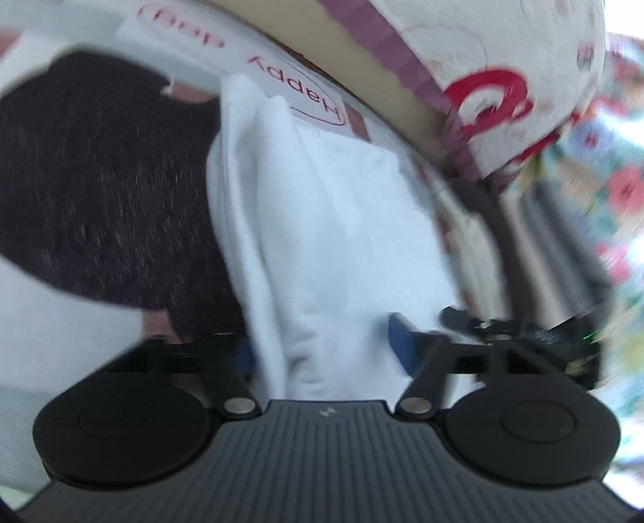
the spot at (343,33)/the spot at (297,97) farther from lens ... the spot at (343,33)
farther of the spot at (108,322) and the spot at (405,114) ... the spot at (405,114)
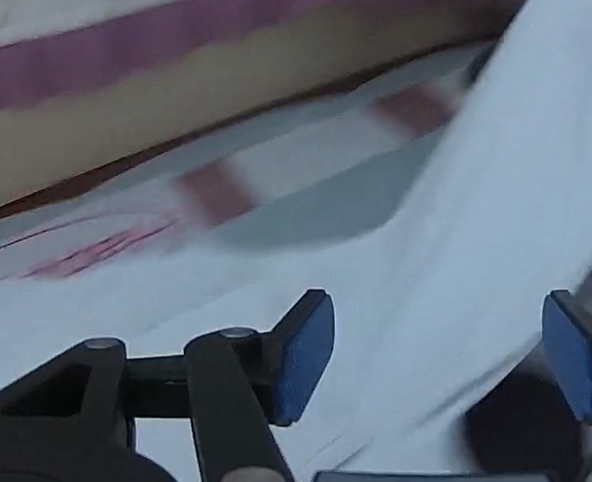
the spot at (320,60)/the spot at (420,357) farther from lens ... the spot at (320,60)
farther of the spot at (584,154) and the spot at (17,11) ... the spot at (17,11)
